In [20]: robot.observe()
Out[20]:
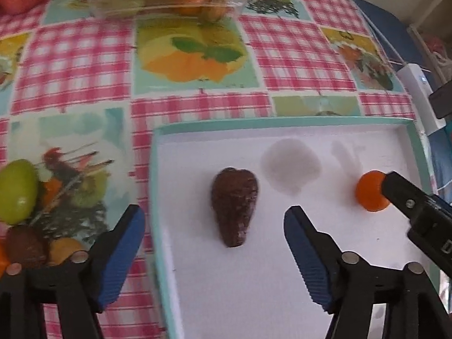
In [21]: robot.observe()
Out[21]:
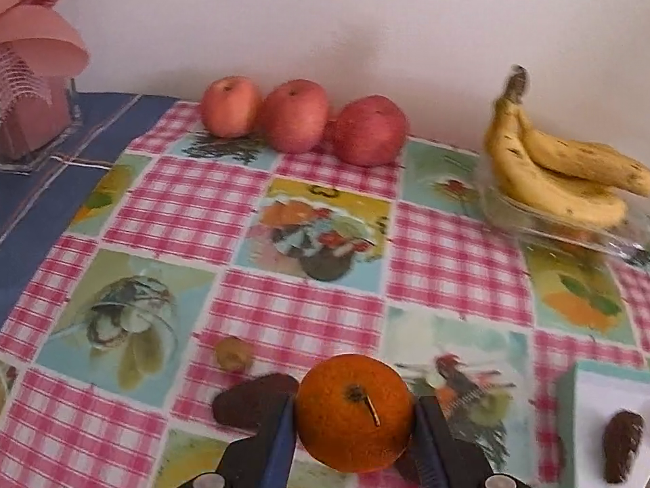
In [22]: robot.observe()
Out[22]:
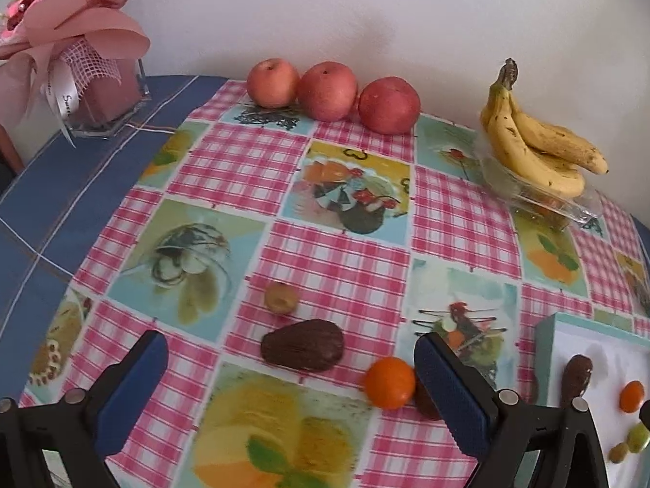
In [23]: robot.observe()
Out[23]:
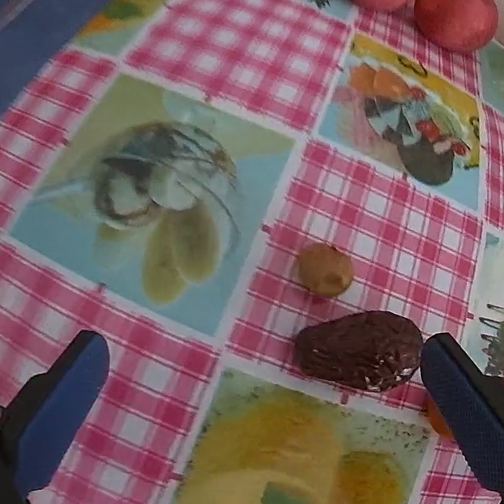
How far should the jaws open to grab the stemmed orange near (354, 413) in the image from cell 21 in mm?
Something like 32 mm.
